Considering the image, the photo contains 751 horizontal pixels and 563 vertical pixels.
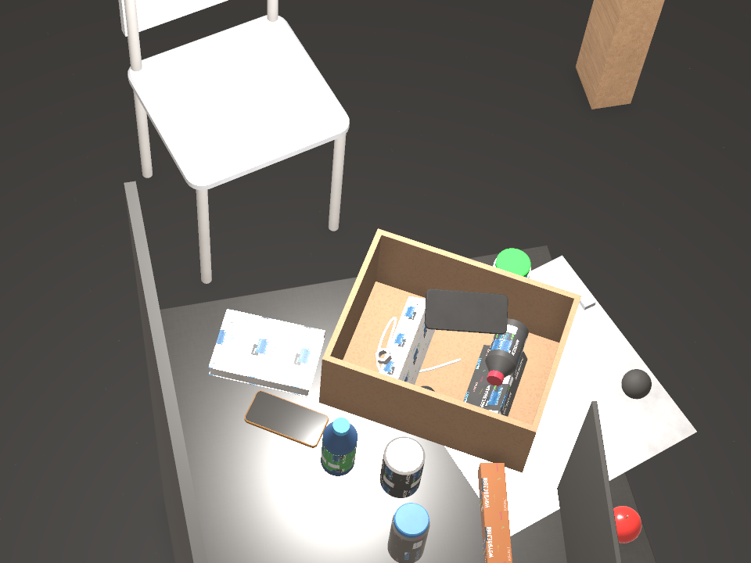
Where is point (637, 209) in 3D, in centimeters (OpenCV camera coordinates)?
(73.1, -20.2, 432.3)

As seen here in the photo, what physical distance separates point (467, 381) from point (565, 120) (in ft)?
5.570

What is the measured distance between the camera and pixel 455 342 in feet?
9.814

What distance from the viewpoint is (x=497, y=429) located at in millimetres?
2756

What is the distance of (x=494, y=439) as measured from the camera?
2788 millimetres

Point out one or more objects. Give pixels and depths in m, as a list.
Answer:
- block (587, 299): 3.049 m
- ball (636, 384): 2.913 m

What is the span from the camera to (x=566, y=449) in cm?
289.1

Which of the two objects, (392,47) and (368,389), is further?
(392,47)

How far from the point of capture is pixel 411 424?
285.1 centimetres

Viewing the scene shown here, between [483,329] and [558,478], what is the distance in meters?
0.307

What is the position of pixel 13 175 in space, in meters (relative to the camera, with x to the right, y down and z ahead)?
(-0.990, -0.290, 4.247)

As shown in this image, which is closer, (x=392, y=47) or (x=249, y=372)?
(x=249, y=372)

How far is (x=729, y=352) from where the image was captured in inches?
161.42

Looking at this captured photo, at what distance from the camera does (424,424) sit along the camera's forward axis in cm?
283.4

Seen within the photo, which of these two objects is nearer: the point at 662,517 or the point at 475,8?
the point at 662,517

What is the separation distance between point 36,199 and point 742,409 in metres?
1.960

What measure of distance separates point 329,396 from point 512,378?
0.342 metres

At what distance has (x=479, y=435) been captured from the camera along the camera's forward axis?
279.9 cm
